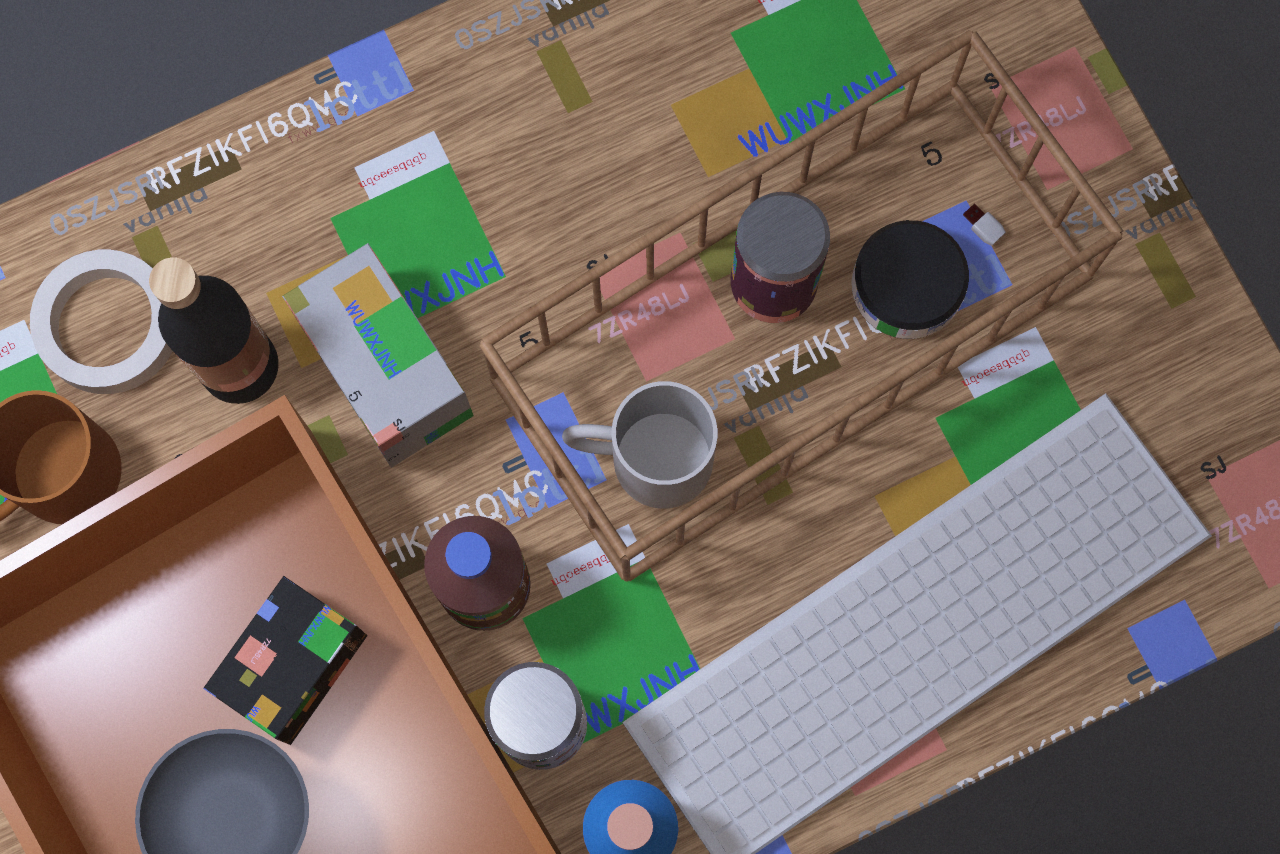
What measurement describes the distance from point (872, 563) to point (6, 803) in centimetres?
62.7

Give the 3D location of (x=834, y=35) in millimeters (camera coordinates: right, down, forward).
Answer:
(151, -305, 1665)

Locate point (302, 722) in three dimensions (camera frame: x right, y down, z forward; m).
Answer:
(-0.242, 0.212, 1.536)

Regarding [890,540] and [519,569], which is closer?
[519,569]

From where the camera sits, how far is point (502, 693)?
143.7 centimetres

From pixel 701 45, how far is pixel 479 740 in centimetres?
57.8

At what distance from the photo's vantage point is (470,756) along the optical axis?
1546 millimetres

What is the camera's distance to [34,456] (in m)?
1.593

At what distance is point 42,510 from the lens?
152.7 centimetres

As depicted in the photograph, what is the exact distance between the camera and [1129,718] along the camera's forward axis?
221.0 centimetres

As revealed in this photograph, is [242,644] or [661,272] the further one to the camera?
[661,272]

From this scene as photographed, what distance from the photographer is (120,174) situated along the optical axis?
1.643 m

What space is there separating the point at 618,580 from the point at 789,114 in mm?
386

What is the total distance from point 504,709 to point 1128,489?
49.2cm

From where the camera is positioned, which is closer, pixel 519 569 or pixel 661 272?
pixel 519 569

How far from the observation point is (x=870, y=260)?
1590 mm

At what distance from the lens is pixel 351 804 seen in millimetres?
1539
